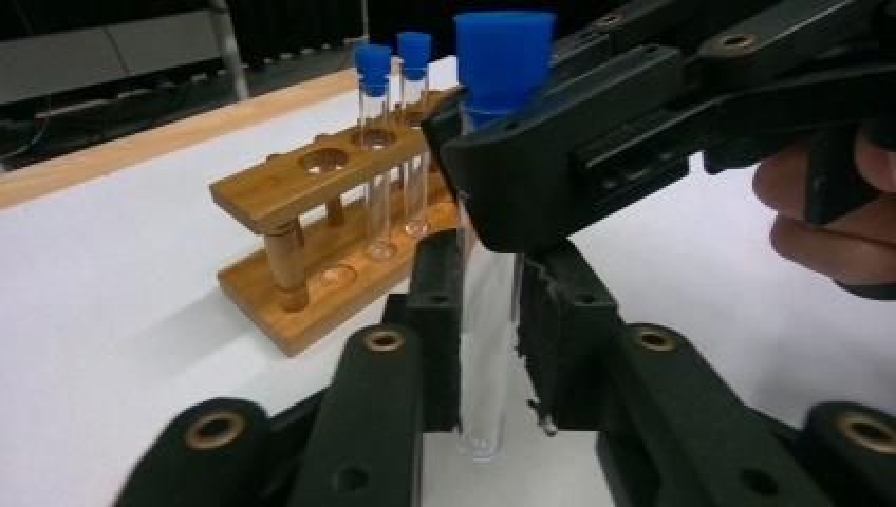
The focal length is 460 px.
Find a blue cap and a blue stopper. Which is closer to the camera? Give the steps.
Blue cap: at (501, 36), depth ≈ 6.5 cm
Blue stopper: at (415, 43), depth ≈ 21.8 cm
Comparison: 6.5 < 21.8
Closer: blue cap
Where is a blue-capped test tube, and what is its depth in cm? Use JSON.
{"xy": [370, 55], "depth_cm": 20.1}
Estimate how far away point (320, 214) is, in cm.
31.5
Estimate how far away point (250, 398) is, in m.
0.210
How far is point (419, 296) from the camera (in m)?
0.080
